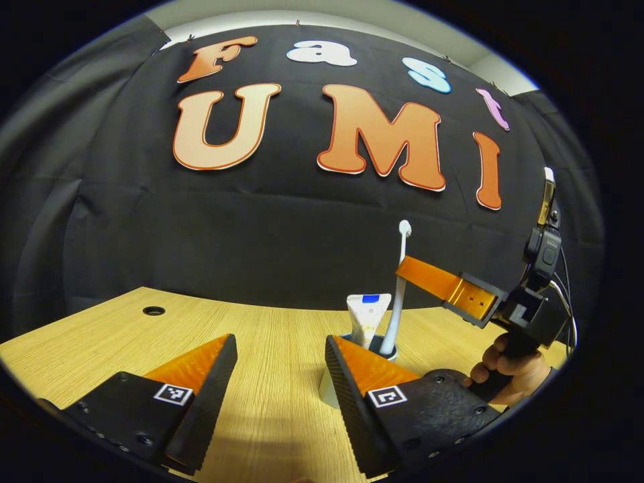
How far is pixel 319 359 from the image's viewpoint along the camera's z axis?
373 millimetres

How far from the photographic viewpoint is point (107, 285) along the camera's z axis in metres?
0.444

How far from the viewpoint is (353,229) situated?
0.621 m

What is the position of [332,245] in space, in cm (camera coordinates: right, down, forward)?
(3.1, 1.4, 61.5)

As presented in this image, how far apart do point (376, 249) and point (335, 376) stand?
21.62 inches

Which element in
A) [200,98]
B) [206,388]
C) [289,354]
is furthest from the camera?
[200,98]

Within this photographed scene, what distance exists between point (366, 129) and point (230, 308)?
74.6 centimetres

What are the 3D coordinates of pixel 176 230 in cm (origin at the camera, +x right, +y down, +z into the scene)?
(-44.2, -4.2, 54.9)

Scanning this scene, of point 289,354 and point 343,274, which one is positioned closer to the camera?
point 289,354

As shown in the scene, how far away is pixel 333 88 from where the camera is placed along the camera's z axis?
1.835ft

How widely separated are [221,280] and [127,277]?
379mm

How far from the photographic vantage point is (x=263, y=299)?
60.1cm

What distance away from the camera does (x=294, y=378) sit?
0.974 feet

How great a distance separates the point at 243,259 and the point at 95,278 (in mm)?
560

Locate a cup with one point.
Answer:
(330, 392)

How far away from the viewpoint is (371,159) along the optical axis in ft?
1.953

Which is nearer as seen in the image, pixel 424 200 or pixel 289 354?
pixel 289 354

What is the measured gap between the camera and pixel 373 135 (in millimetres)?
585

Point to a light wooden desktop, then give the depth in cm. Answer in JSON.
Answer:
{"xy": [265, 335], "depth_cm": 43.8}
